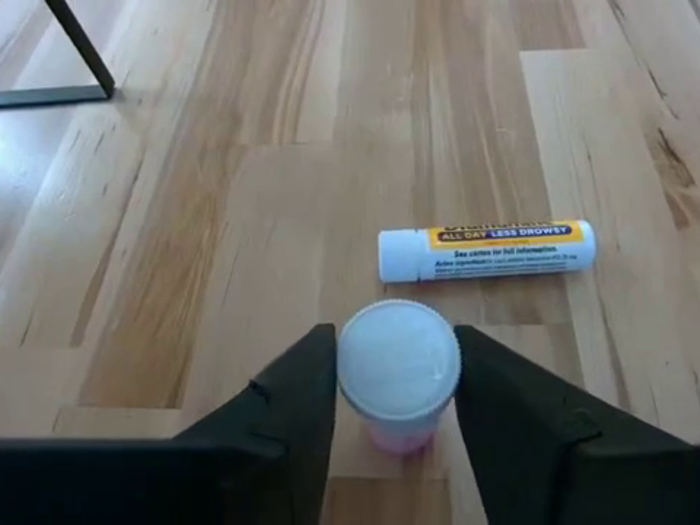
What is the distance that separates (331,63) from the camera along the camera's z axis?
9.54 inches

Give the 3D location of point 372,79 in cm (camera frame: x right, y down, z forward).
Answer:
(1.1, -9.0, 23.2)

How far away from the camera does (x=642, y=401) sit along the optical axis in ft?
0.472

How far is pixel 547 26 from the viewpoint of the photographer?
0.238m

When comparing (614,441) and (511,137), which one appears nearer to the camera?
(614,441)

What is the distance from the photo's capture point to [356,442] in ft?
0.485

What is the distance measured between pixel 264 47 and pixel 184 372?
0.178 meters

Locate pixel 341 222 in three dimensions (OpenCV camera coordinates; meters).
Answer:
(-0.003, -0.016, 0.191)

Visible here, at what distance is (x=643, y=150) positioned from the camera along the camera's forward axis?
19.2 centimetres

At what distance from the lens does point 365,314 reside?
0.333 ft

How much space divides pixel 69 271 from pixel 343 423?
0.426 feet

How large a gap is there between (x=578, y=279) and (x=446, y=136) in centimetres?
8.4

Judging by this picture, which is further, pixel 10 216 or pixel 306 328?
pixel 10 216

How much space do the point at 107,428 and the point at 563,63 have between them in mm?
247

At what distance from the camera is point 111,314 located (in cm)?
18.2

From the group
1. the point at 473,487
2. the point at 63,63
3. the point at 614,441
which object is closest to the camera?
the point at 614,441

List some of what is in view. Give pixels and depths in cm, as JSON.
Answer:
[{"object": "upright pink vial", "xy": [395, 378], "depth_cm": 9.4}]

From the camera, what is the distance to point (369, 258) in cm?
18.1
